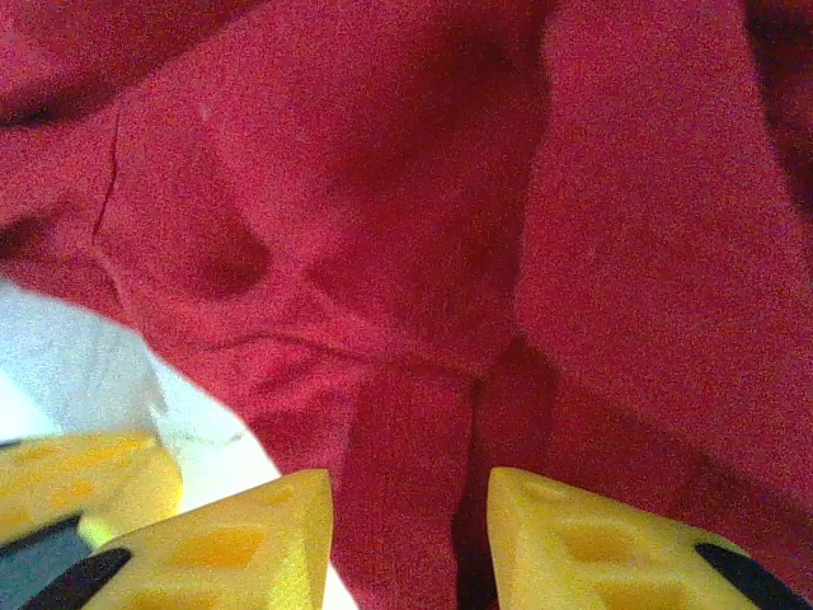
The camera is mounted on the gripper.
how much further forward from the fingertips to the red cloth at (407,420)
Approximately 0.029 m

